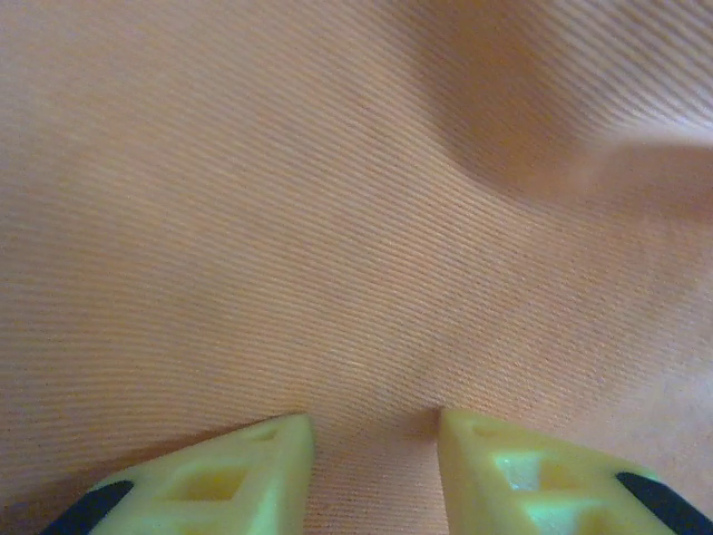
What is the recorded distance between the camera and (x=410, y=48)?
74 millimetres

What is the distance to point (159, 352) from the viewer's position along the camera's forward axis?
76mm

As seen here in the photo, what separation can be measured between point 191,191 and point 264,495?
47 millimetres

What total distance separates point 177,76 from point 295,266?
3.5 centimetres

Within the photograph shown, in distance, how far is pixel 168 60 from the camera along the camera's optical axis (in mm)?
65

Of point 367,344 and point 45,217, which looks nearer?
point 45,217

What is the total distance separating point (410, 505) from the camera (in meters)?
0.103

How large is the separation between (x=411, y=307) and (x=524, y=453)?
32 millimetres

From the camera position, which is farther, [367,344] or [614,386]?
[614,386]

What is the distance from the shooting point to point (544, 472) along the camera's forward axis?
70 millimetres

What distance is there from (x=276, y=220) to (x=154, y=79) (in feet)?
0.092

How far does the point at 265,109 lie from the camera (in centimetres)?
7.2

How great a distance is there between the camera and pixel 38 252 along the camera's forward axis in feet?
0.214

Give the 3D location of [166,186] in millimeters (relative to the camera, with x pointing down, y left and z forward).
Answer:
(-13, 31, 69)

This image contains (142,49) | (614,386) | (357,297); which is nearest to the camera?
(142,49)

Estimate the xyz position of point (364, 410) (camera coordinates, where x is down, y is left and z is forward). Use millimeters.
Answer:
(29, -1, 90)

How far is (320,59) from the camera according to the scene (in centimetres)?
7.3

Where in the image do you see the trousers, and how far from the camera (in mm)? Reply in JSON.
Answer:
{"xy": [279, 223], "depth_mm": 76}
